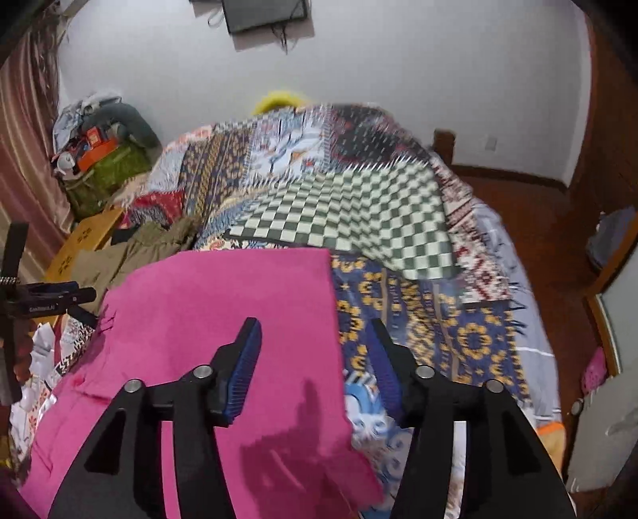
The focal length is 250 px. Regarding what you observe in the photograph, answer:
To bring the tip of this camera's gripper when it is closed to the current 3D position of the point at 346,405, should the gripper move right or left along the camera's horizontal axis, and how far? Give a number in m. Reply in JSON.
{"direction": "right", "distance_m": 0.029}

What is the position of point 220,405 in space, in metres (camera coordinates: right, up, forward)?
(-0.028, -0.042, 0.062)

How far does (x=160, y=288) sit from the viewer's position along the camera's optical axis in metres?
0.220

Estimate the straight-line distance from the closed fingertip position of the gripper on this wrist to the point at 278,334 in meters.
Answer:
0.088

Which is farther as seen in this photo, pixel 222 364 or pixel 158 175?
pixel 158 175

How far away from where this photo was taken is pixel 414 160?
1.112 feet

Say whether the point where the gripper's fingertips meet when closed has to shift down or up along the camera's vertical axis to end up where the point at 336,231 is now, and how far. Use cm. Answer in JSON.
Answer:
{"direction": "up", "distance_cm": 7.2}

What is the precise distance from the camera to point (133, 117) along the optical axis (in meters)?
1.021

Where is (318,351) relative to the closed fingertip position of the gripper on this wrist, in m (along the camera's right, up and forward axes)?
(0.004, -0.039, 0.075)

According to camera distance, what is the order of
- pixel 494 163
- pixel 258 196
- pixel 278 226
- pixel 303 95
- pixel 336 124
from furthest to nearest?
pixel 494 163 > pixel 303 95 > pixel 336 124 > pixel 258 196 > pixel 278 226

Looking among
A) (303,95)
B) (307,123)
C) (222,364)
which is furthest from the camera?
(303,95)

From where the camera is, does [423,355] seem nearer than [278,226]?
Yes

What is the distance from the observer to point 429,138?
118.7cm

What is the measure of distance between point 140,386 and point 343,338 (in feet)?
0.589

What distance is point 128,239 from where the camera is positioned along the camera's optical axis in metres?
0.426

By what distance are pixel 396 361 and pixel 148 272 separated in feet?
0.888

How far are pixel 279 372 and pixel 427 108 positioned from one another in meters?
1.439

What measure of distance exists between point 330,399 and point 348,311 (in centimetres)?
8.4

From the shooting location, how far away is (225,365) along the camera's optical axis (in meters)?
0.079

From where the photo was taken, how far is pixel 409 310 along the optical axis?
0.221m

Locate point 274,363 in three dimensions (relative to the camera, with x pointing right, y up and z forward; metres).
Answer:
(-0.031, -0.084, 0.195)

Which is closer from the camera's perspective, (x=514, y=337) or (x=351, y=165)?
(x=514, y=337)

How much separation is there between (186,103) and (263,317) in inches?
59.45

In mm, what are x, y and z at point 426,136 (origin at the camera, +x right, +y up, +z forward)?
(662, 740, 1182)

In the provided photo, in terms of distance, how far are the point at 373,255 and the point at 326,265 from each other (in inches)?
2.27

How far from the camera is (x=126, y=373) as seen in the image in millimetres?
165

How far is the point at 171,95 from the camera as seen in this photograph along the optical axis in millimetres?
1043
